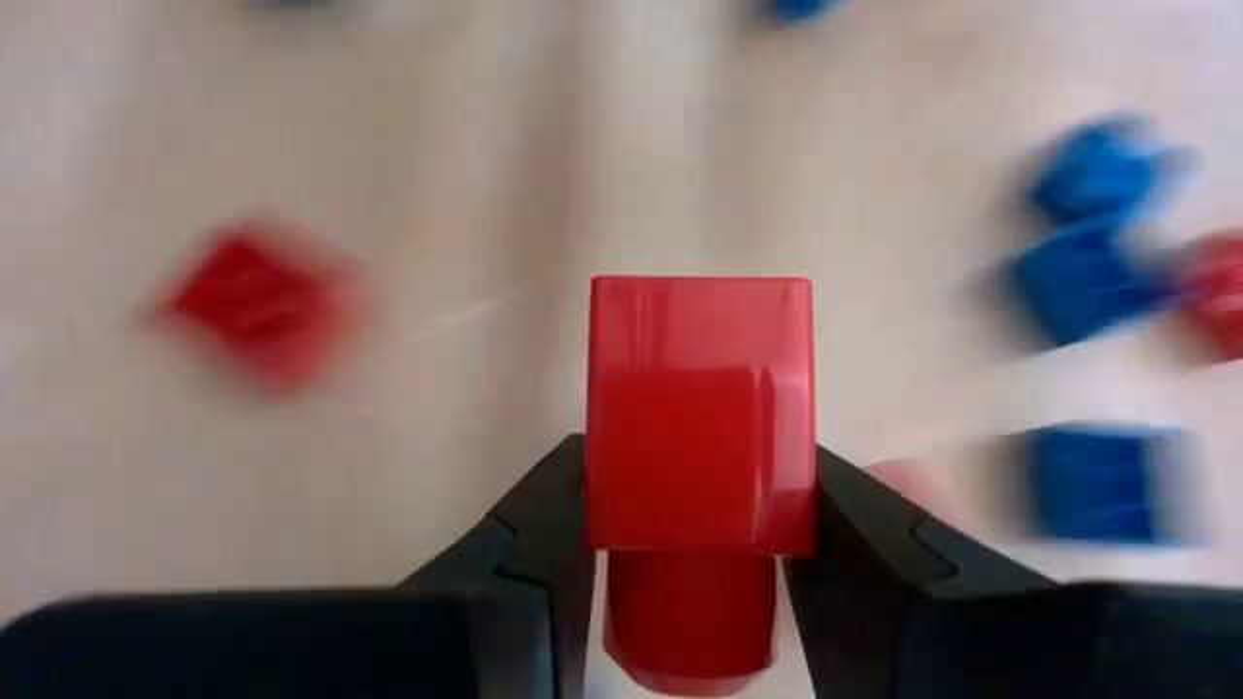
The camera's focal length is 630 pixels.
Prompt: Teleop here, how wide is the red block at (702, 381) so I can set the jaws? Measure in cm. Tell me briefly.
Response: 2.9 centimeters, roughly.

